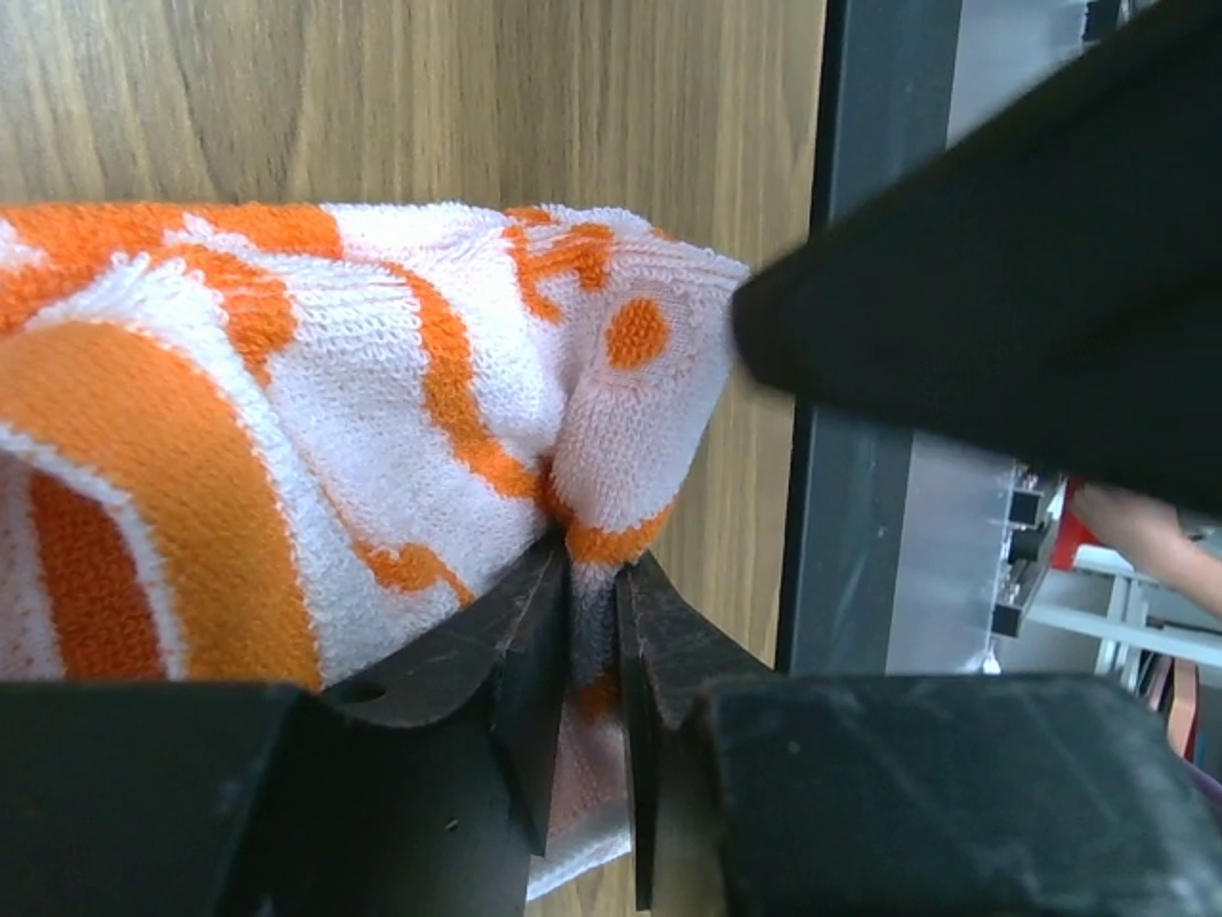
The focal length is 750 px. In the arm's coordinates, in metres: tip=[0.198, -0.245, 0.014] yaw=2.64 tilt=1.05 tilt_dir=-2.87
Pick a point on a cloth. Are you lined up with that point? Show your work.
Cloth: pixel (291, 425)
Spot straight below the gripper: (550, 540)
Error right in the image ≈ -0.064 m
Error up in the image ≈ 0.036 m
Image right, in the arm's axes = (cos(yaw), sin(yaw)) = (cos(2.64), sin(2.64)) = (-0.877, 0.481)
Image up, in the arm's axes = (-sin(yaw), cos(yaw)) = (-0.481, -0.877)
Move = error right × image right + error up × image up = -0.064 × (-0.877, 0.481) + 0.036 × (-0.481, -0.877) = (0.039, -0.062) m
Goal = tip + move = (0.198, -0.245) + (0.039, -0.062) = (0.237, -0.307) m
Length of the move = √(0.039² + (-0.062)²) = 0.073 m
Lined up (within 0.02 m)? 0.073 ≥ 0.02, so no
